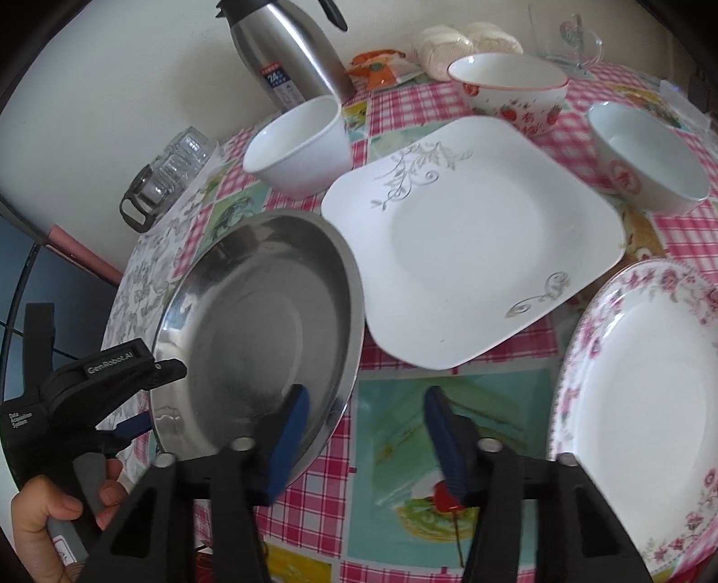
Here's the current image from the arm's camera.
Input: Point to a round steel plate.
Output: (250,315)
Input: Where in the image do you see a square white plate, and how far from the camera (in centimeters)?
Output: (472,234), 17.0 cm
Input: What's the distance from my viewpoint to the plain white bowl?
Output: 20.4 cm.
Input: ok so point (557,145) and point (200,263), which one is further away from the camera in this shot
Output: Point (200,263).
